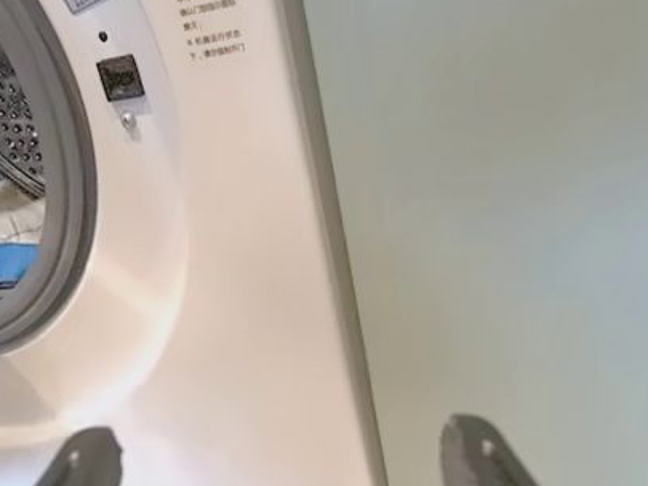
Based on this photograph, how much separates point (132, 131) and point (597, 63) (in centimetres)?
23.6

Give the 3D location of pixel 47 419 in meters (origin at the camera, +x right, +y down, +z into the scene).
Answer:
(-0.203, 0.129, 0.551)

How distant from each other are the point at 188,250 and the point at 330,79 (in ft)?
0.433

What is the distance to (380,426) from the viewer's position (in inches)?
18.52

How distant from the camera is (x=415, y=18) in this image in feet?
1.174

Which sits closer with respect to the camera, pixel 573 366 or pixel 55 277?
pixel 573 366

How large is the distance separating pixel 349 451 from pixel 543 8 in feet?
0.916

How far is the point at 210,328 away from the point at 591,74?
0.806ft

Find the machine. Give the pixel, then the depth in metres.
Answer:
[284,440], 0.494 metres

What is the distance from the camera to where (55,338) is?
0.521 metres

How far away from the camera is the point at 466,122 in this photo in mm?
375

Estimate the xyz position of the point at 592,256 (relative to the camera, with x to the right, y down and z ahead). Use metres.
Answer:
(0.132, 0.008, 0.394)

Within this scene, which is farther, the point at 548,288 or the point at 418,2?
the point at 548,288

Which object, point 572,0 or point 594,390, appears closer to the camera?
point 572,0

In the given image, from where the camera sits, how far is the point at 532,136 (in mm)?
372

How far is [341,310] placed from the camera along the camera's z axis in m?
0.440

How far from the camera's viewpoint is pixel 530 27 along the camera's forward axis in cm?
35.1

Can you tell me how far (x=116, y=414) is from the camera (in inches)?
20.45
